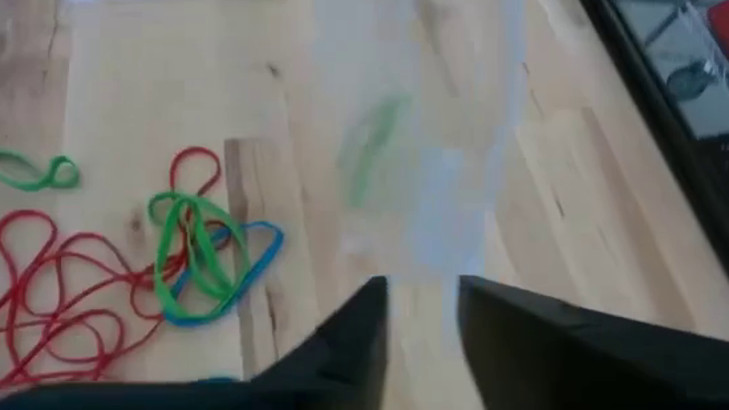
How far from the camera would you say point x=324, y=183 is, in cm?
It's about 28.3 cm away.
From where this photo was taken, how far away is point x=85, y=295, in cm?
22.4 cm or so.
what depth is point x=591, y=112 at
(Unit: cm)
Roughly 36.9 cm from the viewpoint.
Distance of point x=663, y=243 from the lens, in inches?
The camera is 12.6 in from point x=663, y=243.
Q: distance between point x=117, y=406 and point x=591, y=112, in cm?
They're about 41.0 cm apart.
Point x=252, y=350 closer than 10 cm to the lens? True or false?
False
